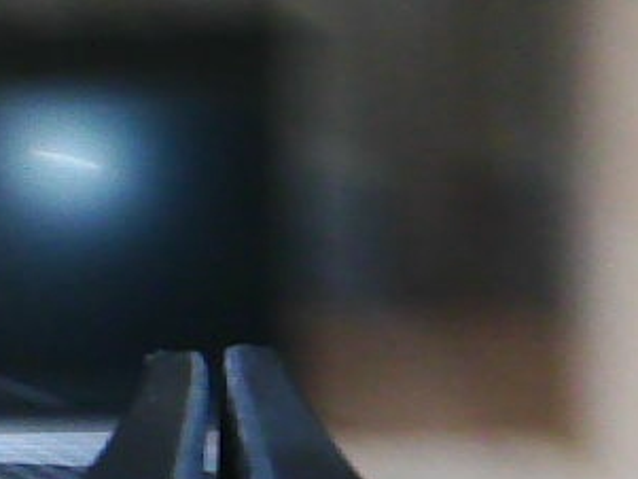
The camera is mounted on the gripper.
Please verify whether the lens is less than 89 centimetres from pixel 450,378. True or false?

true

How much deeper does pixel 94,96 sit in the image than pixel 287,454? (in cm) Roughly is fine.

The depth gap between pixel 287,454 and the farther pixel 94,96 is 46 centimetres.

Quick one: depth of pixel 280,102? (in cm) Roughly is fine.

From where the picture was taken, pixel 280,102 is about 56 centimetres away.

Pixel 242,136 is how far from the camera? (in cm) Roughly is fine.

The range from the camera to pixel 242,136 is 55 centimetres.

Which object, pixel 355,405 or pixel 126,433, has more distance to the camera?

Of the pair pixel 355,405 and pixel 126,433, the one farther out is pixel 355,405.

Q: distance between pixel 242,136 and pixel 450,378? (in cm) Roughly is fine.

The distance separating pixel 242,136 and pixel 450,378 is roughly 16 centimetres.

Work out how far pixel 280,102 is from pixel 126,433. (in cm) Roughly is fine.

The direct distance between pixel 280,102 and pixel 126,433 works out to 48 centimetres.

